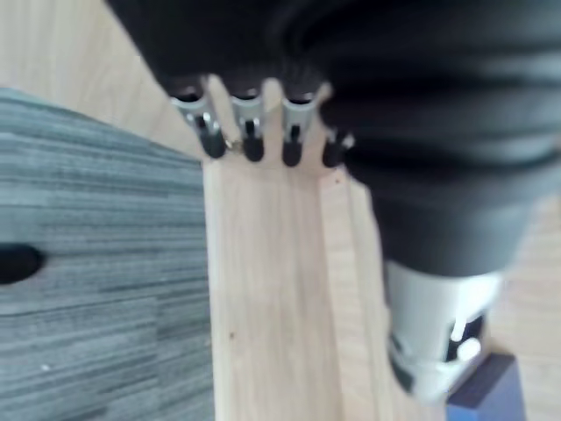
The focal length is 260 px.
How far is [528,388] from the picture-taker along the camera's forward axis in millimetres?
434

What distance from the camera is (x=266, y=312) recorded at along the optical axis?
0.597 metres

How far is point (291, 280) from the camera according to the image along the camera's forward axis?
0.650 m

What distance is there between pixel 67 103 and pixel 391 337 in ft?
1.864

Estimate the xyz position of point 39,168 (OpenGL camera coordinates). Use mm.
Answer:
(-433, 85, -461)

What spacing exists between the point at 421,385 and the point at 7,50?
511 mm

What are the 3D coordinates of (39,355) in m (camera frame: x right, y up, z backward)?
(-0.401, -0.223, -0.423)

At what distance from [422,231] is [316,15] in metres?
0.045

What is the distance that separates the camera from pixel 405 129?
0.126ft

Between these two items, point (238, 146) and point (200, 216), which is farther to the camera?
point (200, 216)

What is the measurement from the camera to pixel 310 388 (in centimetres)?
63.6

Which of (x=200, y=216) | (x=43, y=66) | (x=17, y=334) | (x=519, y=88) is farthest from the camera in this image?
(x=200, y=216)

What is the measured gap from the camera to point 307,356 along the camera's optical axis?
645mm

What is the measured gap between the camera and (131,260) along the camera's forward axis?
528 millimetres

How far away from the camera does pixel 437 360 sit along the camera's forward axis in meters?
0.065

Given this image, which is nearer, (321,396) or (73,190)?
(73,190)

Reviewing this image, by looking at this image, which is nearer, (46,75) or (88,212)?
(46,75)

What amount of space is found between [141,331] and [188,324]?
92mm

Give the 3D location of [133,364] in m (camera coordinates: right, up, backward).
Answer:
(-0.293, -0.279, -0.504)

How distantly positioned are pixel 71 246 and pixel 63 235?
0.023 meters

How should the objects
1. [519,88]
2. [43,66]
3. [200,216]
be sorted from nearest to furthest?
1. [519,88]
2. [43,66]
3. [200,216]

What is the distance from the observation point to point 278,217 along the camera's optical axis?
652 millimetres
